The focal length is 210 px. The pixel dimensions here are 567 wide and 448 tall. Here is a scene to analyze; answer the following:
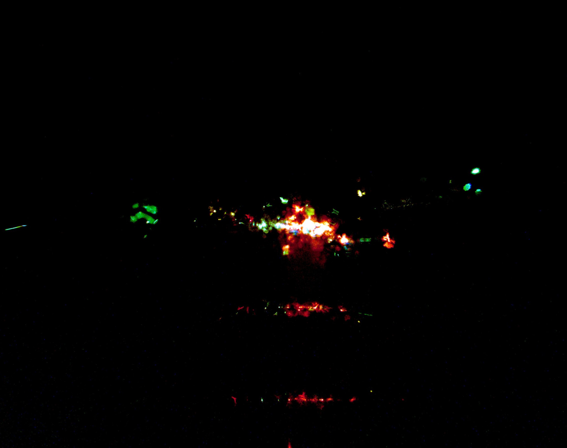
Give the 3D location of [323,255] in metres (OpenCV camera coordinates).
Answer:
(1.70, 1.51, 9.91)

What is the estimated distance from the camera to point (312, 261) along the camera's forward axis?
850 cm

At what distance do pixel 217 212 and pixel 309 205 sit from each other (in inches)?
1240

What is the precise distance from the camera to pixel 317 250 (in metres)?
11.8

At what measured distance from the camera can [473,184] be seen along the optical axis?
1341 centimetres

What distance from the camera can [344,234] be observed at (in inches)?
270

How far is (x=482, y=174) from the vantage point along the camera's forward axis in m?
12.9

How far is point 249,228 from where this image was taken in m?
43.0

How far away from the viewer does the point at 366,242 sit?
6.77 m

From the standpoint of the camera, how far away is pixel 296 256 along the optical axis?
30.9ft

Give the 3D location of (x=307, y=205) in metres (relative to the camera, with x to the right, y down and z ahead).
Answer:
(6.84, -5.80, 73.30)

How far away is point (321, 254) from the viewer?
414 inches

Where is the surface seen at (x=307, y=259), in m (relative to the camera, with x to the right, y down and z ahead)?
(0.85, 1.51, 8.93)

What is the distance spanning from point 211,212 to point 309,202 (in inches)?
1276

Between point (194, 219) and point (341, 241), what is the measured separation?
5123 centimetres
